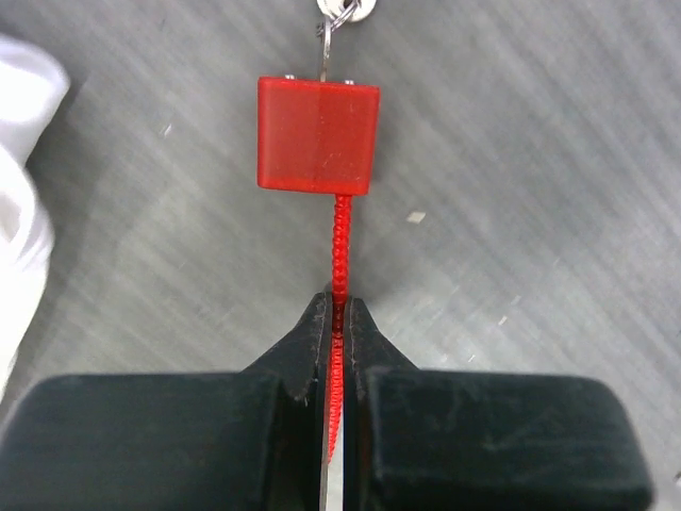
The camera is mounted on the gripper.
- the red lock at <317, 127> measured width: 3.2cm
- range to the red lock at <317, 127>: 11.2cm
